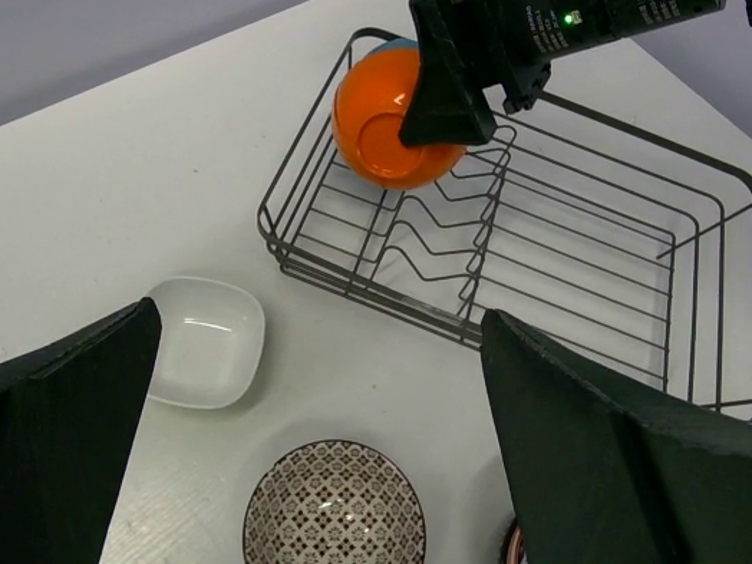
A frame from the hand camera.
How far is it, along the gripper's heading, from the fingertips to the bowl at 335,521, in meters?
0.02 meters or so.
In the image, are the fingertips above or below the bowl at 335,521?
In the image, the fingertips are above the bowl at 335,521.
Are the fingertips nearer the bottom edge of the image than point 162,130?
Yes.
